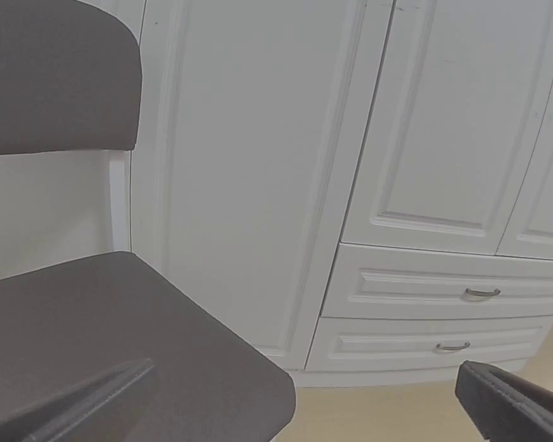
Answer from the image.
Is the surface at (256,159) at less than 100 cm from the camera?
yep
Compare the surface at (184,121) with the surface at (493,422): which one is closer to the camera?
the surface at (493,422)
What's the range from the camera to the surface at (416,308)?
71.6 cm
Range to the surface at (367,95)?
52.4 cm
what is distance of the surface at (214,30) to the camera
46.9 cm
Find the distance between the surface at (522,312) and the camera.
76.1 cm
